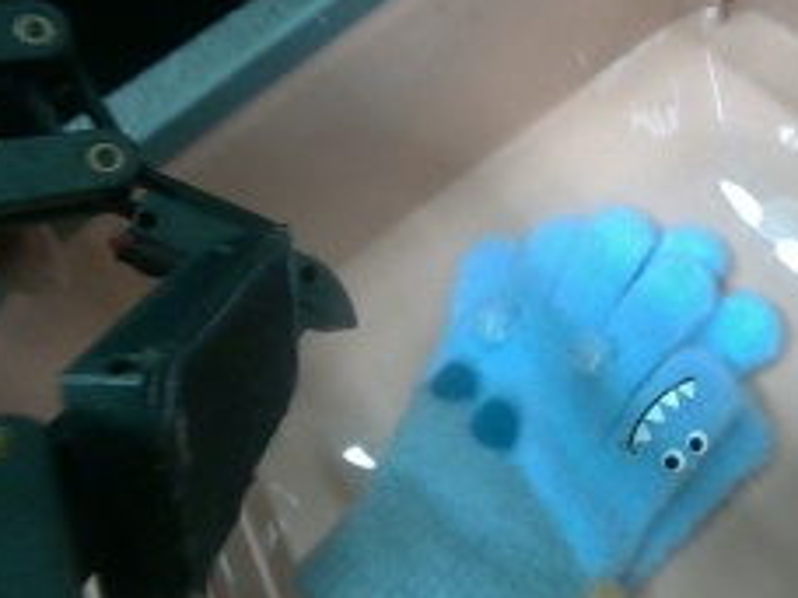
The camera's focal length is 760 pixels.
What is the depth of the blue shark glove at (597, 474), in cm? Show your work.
Actual span ≈ 7.6 cm
Edge pixels: (427, 385), (694, 525)
Apparent span = √((694 − 427)² + (525 − 385)²) = 301 px
Depth = focal length × actual span / apparent span = 760 × 7.6 / 301 = 19.2 cm
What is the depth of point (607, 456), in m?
0.185
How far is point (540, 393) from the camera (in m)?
0.196
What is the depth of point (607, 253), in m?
0.218
